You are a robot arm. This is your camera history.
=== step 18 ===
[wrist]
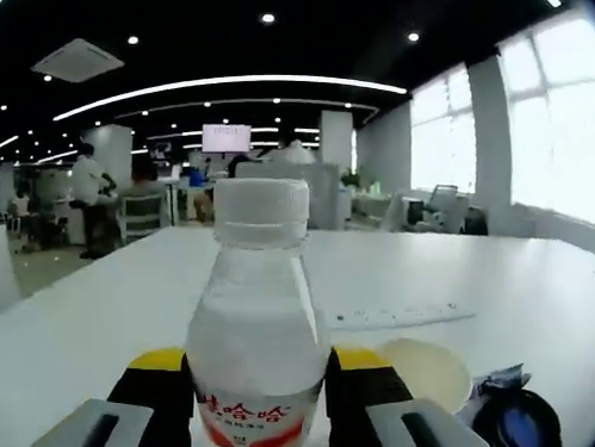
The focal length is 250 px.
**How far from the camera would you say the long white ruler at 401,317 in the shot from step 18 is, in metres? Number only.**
0.31

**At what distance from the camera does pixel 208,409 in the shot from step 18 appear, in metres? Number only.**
0.07

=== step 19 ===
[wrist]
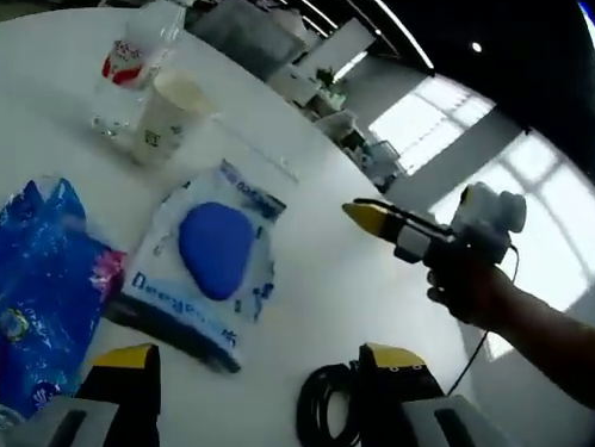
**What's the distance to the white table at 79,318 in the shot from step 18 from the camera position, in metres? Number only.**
0.24

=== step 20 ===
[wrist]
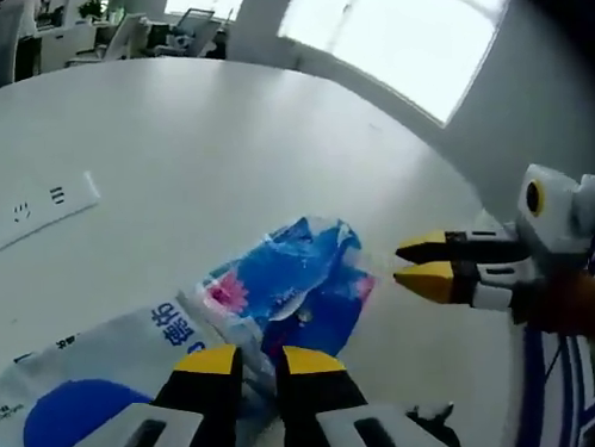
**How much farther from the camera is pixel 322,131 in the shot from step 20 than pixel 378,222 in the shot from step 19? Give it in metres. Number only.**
0.20

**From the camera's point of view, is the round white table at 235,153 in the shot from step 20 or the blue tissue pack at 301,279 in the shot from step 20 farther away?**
round white table

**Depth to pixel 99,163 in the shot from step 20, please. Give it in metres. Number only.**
0.21

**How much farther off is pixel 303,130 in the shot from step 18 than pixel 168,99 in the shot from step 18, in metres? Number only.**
1.18

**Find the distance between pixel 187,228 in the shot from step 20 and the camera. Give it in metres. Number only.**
0.20

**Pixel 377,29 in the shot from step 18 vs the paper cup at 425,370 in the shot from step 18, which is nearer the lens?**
paper cup at 425,370 in the shot from step 18

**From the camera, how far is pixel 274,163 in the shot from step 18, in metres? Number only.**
1.06

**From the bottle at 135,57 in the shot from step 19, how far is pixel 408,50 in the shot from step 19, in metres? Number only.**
5.30

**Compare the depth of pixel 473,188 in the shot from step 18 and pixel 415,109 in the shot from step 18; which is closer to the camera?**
pixel 473,188 in the shot from step 18

